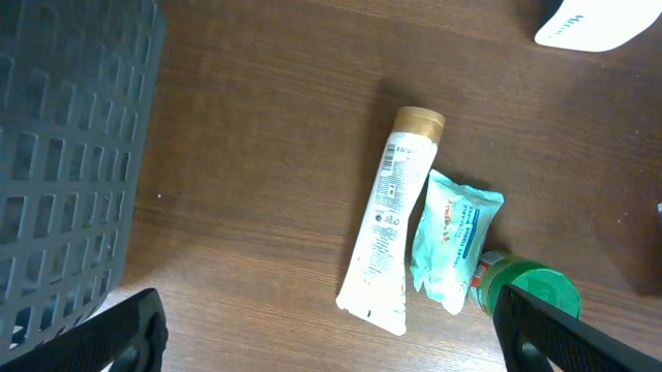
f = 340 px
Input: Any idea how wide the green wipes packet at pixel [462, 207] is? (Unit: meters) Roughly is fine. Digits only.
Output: 0.06
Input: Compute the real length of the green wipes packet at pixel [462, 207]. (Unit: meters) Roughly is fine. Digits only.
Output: 0.11
